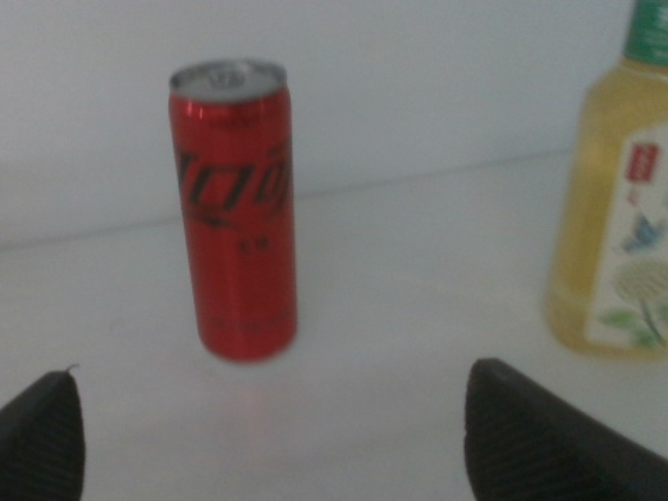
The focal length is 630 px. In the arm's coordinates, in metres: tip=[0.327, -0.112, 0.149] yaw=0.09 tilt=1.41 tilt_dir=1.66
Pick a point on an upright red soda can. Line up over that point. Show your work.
Upright red soda can: pixel (234, 209)
Spot straight below the gripper: below the image
Offset right in the image: about -0.012 m
Offset up in the image: about 0.162 m
Image right, in the arm's axes = (cos(yaw), sin(yaw)) = (cos(0.09), sin(0.09)) = (0.996, 0.090)
Image up, in the arm's axes = (-sin(yaw), cos(yaw)) = (-0.090, 0.996)
Move = offset right * image right + offset up * image up = -0.012 * (0.996, 0.090) + 0.162 * (-0.090, 0.996) = (-0.027, 0.160) m
Target = tip + move = (0.327, -0.112) + (-0.027, 0.160) = (0.300, 0.048) m
Distance to move = sqrt((-0.027)^2 + 0.160^2) = 0.162 m
Lined up to begin with (within 0.02 m)? 0.162 >= 0.02, so no
